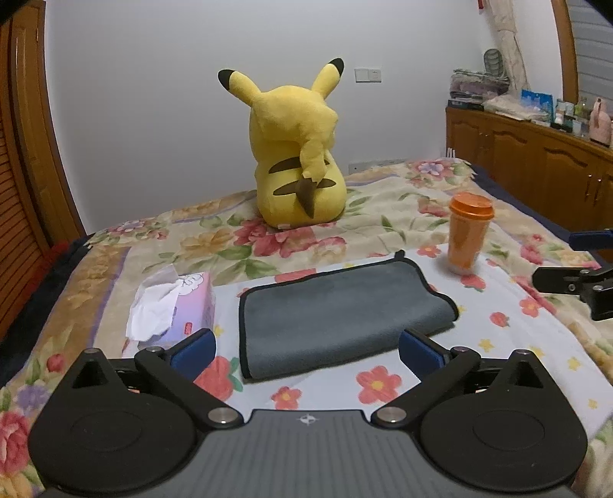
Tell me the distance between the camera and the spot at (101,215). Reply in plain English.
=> It's 57.7 inches away.
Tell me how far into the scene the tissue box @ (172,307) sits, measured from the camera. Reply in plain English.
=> Its depth is about 14.2 inches.
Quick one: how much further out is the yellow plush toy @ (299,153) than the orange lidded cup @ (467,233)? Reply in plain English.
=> 8.5 inches more distance.
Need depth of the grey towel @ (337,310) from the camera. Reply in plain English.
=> Close to 16.0 inches.
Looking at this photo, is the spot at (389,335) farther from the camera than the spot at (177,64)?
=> No
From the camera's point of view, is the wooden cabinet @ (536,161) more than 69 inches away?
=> No
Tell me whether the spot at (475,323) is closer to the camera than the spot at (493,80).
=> Yes
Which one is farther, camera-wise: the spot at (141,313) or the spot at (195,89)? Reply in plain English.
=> The spot at (195,89).
